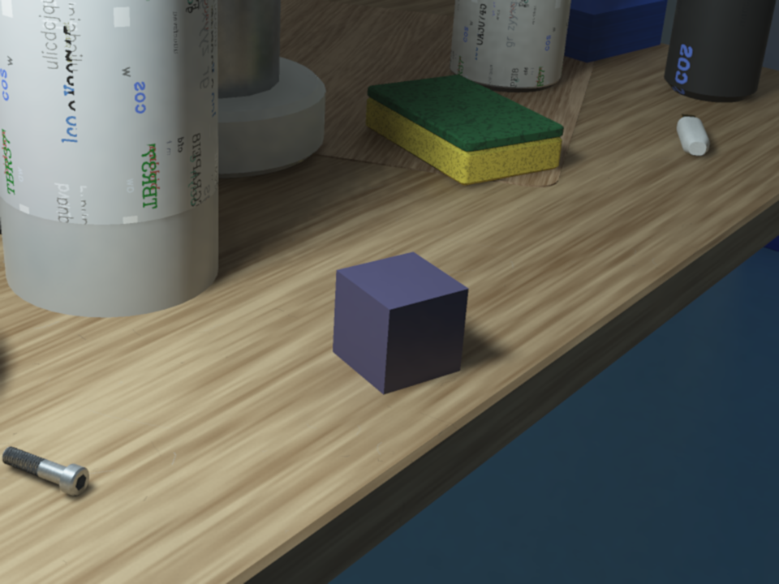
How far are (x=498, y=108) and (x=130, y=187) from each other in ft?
0.871

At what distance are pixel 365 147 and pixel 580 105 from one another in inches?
6.51

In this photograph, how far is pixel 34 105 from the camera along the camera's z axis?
42.6 centimetres

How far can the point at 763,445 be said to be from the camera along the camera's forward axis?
6.925 feet

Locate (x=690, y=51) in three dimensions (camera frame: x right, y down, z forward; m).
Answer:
(0.194, -0.154, 0.756)

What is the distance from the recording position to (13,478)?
0.368m

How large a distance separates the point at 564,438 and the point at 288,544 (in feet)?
5.858

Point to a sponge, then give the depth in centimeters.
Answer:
(464,128), 61.2 centimeters

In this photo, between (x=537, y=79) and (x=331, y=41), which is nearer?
(x=537, y=79)

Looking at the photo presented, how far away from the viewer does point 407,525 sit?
72.74 inches

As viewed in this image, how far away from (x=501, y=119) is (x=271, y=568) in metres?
0.346

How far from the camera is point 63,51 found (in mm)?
414

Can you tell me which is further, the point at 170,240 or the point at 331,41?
the point at 331,41

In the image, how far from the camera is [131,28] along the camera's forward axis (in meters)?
0.415

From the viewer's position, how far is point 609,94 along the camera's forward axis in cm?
76.9

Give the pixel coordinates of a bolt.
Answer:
[49, 470]

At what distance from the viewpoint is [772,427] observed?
2166 millimetres

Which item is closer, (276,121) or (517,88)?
(276,121)

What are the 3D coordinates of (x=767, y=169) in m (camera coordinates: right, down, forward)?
(0.212, -0.068, 0.660)
